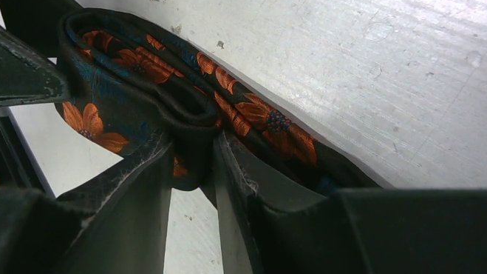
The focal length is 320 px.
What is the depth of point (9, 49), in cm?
14.2
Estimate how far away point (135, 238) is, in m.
0.069
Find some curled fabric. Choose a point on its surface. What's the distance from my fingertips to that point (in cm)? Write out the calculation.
Where the fingertips would meet: at (194, 136), depth ≈ 14.9 cm
Curled fabric: at (151, 88), depth ≈ 14.7 cm
Forward = object depth - fingertip depth = 14.7 - 14.9 = -0.2 cm
Right of the fingertips ≈ -1.9 cm
Down from the fingertips ≈ -2.2 cm
Straight-line distance = sqrt(forward^2 + right^2 + down^2) = sqrt((-0.2)^2 + (-1.9)^2 + (-2.2)^2) = 2.9 cm
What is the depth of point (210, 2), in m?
0.157
